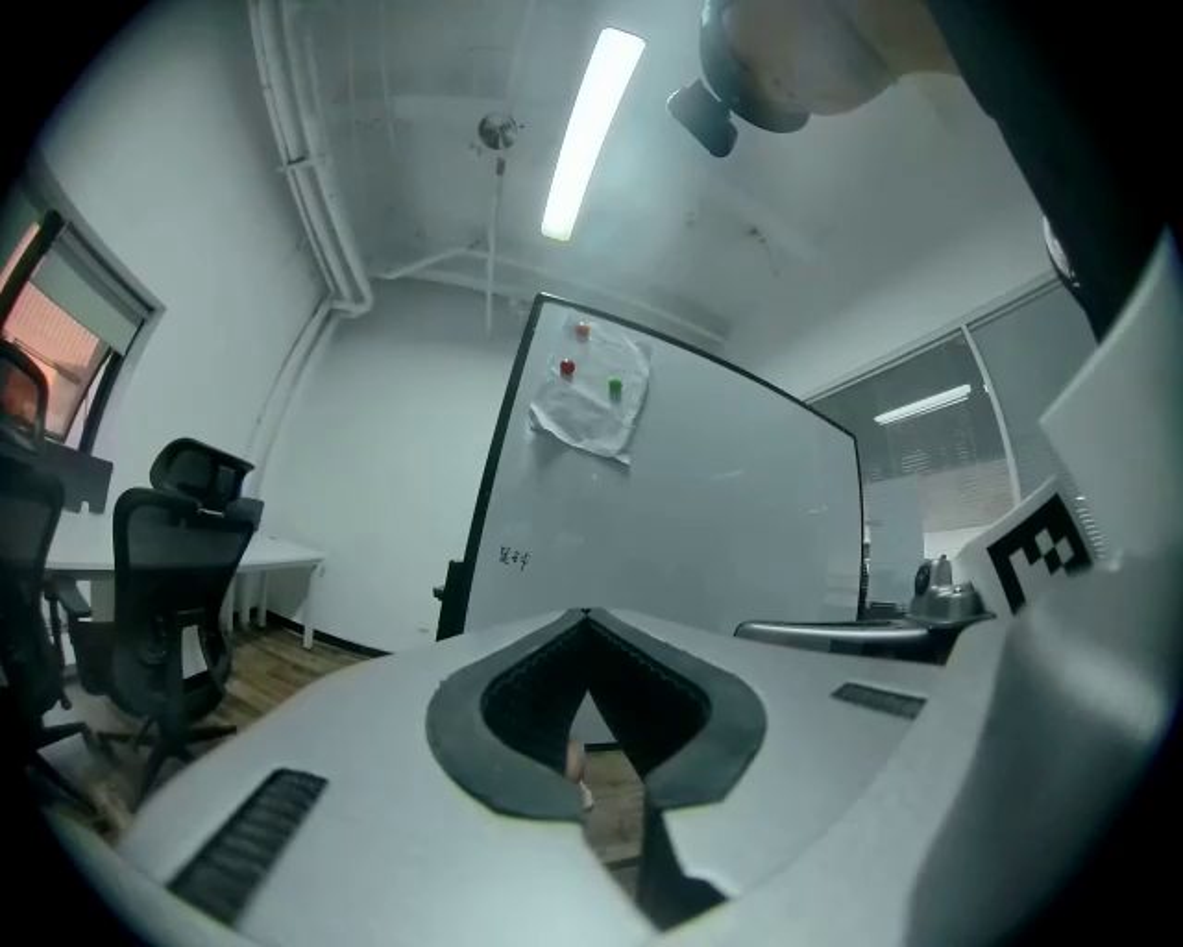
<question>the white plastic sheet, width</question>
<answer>0.201 m</answer>
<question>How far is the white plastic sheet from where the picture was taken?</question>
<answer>0.528 m</answer>
